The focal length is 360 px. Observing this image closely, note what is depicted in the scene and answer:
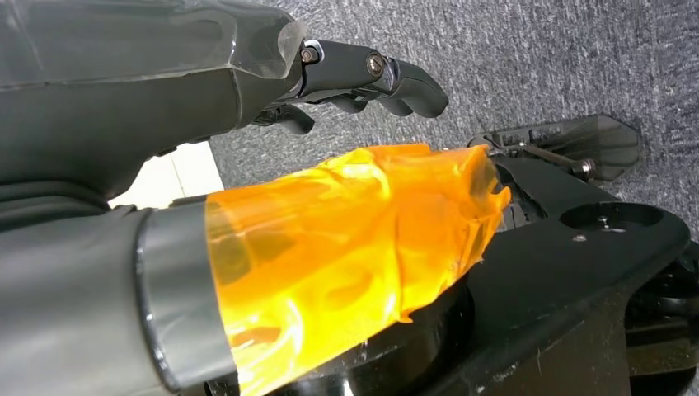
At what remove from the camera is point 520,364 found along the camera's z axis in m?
0.105

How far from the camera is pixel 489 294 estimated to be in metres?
0.133

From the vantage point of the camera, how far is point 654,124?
1.373 feet

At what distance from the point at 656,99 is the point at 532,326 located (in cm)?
45.1

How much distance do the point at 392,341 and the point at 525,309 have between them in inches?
2.28

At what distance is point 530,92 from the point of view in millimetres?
487

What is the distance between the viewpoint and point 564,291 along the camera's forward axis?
12.7cm

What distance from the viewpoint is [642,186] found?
443 mm

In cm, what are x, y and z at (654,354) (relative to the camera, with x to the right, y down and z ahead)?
(11.7, 5.9, 13.6)

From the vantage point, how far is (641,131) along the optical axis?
42.7cm

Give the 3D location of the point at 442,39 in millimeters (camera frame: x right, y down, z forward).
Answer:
(137, -245, 535)

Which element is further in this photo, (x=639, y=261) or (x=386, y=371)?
(x=639, y=261)

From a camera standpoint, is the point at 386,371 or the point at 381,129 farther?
the point at 381,129

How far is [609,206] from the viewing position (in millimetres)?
199

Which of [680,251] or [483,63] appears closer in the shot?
[680,251]

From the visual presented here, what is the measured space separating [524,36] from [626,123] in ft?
0.552

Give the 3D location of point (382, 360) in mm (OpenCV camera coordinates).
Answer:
(8, 40, 89)

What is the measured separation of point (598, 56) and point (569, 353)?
0.454m

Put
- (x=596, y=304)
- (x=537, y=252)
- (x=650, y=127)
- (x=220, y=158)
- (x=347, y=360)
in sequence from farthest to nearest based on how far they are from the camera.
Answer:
(x=220, y=158) > (x=650, y=127) > (x=537, y=252) > (x=596, y=304) > (x=347, y=360)

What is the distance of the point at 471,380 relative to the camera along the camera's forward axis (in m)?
0.100

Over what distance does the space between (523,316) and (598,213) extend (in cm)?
12.2

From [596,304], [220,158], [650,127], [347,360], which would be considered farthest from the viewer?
[220,158]

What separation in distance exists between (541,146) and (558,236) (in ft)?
1.162
